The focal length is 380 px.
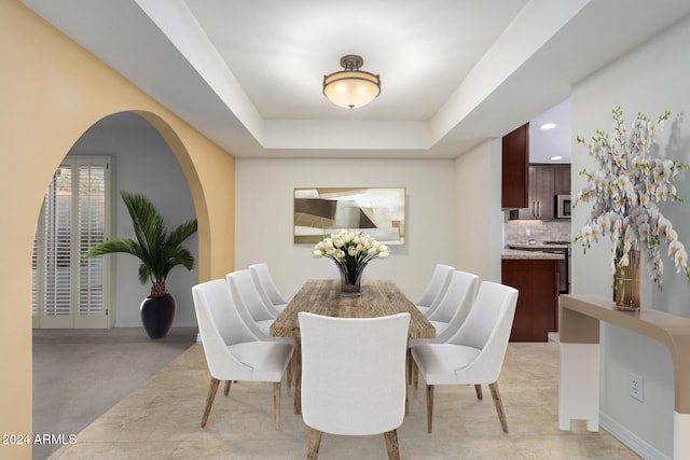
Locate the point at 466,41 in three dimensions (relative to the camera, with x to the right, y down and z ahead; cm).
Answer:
(88, -137, 273)

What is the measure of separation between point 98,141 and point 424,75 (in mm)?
4293

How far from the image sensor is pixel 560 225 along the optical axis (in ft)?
24.9

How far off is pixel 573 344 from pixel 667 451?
0.63m

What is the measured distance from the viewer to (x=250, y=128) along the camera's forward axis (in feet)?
12.9

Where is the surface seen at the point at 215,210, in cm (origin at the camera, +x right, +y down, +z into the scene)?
(-153, -23, 443)

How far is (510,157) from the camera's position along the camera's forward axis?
431 cm

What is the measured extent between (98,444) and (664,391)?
316 cm

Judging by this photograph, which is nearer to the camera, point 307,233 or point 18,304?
point 18,304

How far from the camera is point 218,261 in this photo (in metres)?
4.54

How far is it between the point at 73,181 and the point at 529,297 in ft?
18.9

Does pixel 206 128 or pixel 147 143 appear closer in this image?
pixel 206 128

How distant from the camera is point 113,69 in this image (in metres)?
2.46

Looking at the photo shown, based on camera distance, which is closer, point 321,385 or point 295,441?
point 321,385

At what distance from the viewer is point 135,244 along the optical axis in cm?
421

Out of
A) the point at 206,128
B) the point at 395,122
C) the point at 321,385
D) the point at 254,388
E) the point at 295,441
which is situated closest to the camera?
the point at 321,385

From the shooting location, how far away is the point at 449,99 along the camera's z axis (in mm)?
3881

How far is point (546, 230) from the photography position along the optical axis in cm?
757

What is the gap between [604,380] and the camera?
2.44 meters

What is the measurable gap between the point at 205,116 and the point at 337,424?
2.88 metres

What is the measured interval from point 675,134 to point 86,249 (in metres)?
5.82

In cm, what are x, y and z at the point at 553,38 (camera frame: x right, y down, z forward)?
(114, -105, 206)

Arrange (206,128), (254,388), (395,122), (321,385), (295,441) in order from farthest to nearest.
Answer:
(395,122), (206,128), (254,388), (295,441), (321,385)
